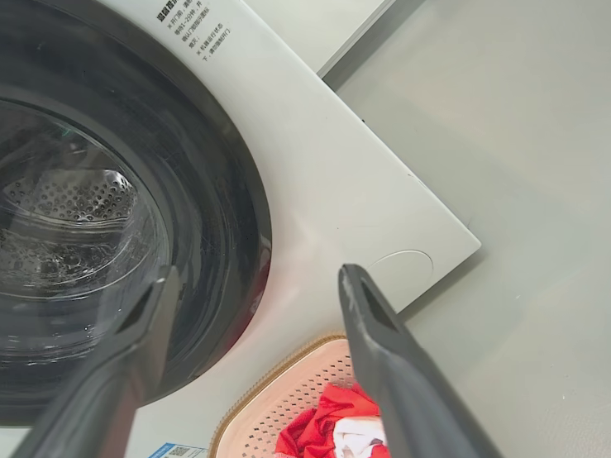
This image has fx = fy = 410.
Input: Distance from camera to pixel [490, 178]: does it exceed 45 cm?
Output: Yes
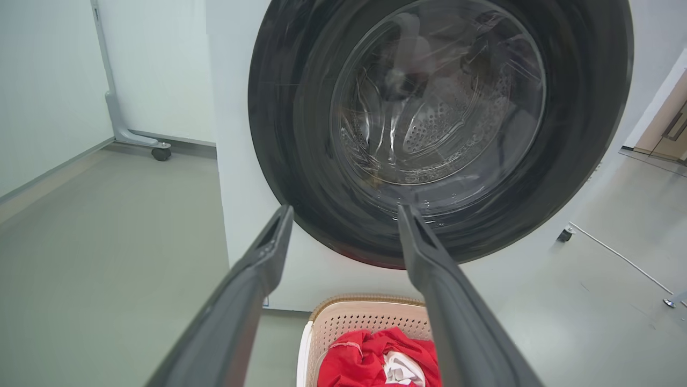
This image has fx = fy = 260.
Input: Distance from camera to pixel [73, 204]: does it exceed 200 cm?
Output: No
